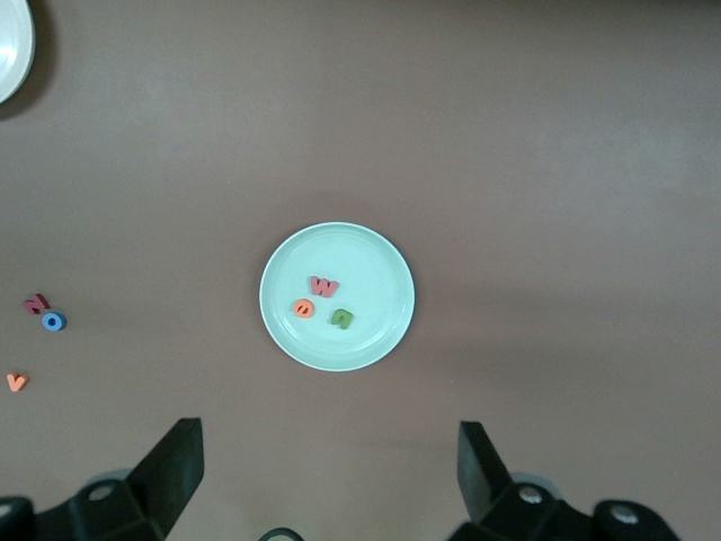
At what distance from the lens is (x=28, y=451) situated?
625 millimetres

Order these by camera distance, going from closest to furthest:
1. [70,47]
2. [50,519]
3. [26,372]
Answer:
1. [50,519]
2. [70,47]
3. [26,372]

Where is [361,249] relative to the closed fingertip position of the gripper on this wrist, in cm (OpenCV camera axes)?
(0.8, -8.9, 40.4)

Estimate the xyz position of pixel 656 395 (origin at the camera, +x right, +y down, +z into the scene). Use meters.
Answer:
(0.422, 0.177, 0.622)

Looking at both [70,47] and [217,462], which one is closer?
[70,47]

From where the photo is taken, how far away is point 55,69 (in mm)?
524

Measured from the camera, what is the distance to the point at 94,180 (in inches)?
21.70

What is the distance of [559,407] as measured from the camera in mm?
623

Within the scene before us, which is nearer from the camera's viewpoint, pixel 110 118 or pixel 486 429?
pixel 110 118

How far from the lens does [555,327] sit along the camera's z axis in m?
0.600

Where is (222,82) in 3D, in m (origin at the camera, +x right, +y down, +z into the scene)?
(-0.172, -0.232, 0.530)

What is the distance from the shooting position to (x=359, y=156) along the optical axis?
21.68 inches

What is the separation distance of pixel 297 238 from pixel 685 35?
21.12 inches

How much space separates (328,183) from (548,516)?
0.497m

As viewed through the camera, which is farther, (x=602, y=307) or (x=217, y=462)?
(x=217, y=462)

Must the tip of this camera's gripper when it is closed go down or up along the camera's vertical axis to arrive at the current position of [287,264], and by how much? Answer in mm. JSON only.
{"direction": "up", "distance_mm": 70}

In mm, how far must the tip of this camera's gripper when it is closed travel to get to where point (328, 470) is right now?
530

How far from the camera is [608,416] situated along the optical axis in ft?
2.058

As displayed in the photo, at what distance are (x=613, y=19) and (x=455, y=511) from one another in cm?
70.0

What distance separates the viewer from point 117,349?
1.958 ft

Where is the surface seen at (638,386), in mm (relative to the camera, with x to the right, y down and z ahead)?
(394, 163, 618)

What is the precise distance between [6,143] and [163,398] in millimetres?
384

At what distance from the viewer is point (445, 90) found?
536 millimetres

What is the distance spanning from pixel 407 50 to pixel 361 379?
16.98 inches

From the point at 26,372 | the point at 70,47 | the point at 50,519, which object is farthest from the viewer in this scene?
the point at 26,372

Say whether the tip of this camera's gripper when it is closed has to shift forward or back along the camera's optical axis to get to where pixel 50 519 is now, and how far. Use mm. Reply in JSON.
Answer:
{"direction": "back", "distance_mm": 59}

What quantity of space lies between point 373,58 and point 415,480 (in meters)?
0.585
